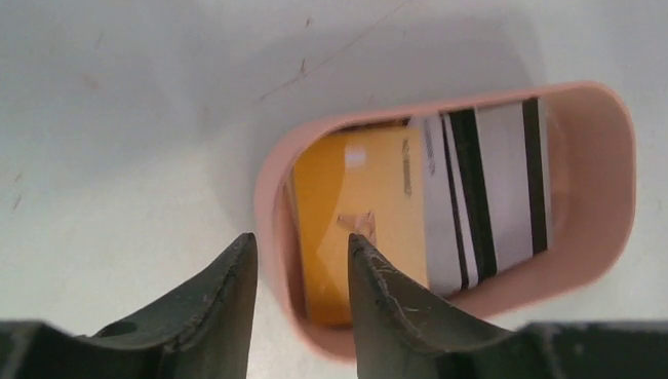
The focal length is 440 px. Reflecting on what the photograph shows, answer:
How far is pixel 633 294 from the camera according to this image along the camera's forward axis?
0.995 feet

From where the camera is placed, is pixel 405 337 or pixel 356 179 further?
pixel 356 179

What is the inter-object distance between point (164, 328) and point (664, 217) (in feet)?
1.108

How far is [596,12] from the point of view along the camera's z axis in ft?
0.824

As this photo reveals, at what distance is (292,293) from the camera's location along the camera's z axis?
18.9 cm

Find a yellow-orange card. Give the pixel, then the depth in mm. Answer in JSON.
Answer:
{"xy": [361, 219], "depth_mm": 184}

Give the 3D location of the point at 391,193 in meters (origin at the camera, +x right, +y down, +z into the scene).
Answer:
(0.023, 0.002, 0.185)

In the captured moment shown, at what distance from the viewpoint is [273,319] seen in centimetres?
20.2

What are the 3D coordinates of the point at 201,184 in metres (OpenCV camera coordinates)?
(-0.055, -0.002, 0.180)

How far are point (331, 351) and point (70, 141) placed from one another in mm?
129

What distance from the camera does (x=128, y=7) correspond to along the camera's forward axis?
0.160 meters

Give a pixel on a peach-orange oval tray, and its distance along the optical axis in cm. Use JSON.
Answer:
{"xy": [599, 198], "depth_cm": 24.2}

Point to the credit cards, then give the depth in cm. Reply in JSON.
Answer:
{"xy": [495, 188], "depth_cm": 24.1}

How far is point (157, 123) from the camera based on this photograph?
0.557 ft

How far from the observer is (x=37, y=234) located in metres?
0.158

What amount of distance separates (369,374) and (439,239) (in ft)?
0.428

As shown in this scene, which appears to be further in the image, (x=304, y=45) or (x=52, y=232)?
(x=304, y=45)

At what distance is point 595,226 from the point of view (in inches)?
9.62

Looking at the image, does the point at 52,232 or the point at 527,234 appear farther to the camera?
the point at 527,234

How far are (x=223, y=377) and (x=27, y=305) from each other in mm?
121
